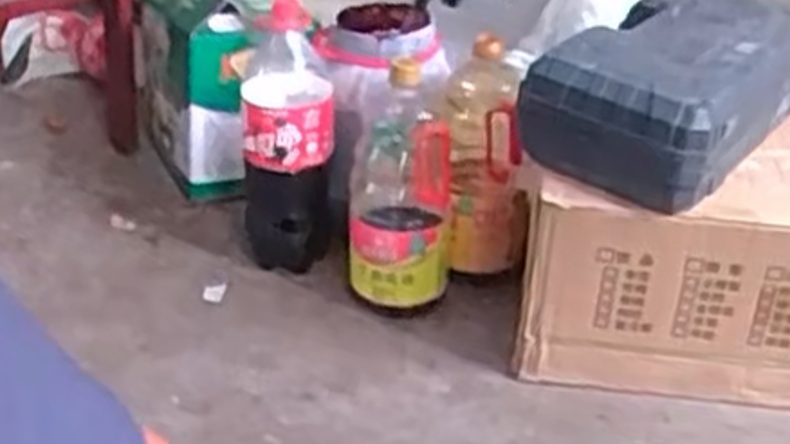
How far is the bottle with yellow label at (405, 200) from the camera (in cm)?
127.1
